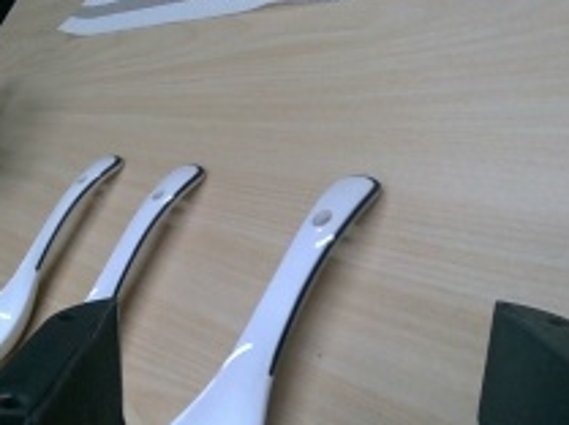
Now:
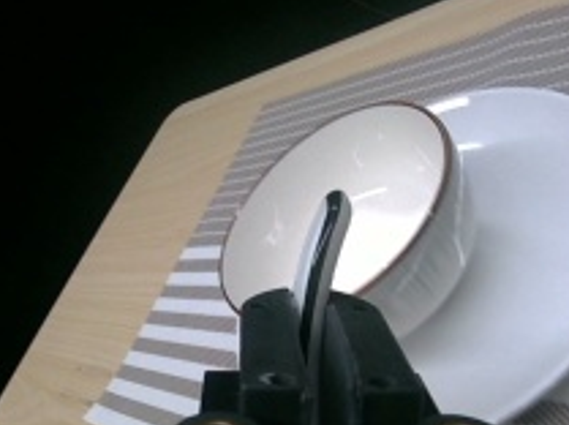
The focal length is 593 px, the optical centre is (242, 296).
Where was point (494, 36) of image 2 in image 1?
out of view
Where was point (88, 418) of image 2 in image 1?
[67, 28]
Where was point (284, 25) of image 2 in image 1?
out of view
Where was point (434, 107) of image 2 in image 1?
out of view
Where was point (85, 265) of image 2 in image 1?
out of view
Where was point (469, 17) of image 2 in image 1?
out of view
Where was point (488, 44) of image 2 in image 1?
out of view
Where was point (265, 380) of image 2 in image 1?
on the gripper
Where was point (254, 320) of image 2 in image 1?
out of view
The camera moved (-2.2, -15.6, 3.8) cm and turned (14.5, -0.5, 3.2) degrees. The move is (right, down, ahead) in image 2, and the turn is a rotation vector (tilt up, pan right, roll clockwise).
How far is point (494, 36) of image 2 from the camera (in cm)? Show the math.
In image 1: out of view, so can't triangulate
Estimated depth ~ 34.9 cm
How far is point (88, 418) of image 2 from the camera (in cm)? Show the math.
In image 1: (67, 28)
Lens distortion: small
Corrected for the turn = (67, 28) rotated by (-14.5, 0.5, -3.2) degrees = (76, 203)
Parallax in y = 203 - 418 = -215 px
Pixels from centre = 203 - 296 = -93 px
Depth = (focal length * move down - pixels from centre * move ahead) / parallax = (593 * (-15.6) - (-93) * 3.8) / (-215) = (-9250.8 - (-353.4)) / (-215) = -8897.4 / (-215) = 41.4 cm
